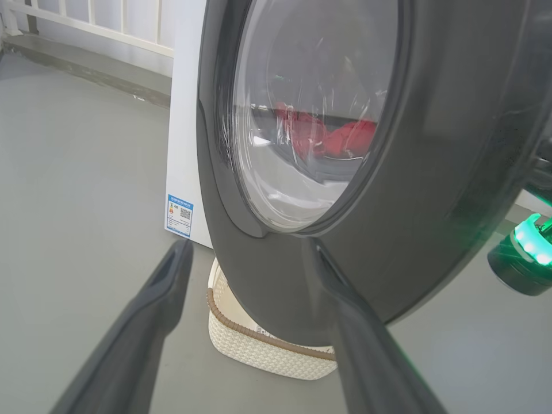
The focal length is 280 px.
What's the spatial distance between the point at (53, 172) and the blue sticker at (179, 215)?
Approx. 42.3 centimeters

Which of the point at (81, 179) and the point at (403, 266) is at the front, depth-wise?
The point at (403, 266)

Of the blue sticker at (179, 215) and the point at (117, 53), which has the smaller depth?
The blue sticker at (179, 215)

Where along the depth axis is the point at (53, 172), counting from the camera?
Approx. 72.0 centimeters

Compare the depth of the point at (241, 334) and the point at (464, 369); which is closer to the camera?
The point at (241, 334)

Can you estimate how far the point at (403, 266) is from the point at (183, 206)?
Approx. 56.6 centimeters

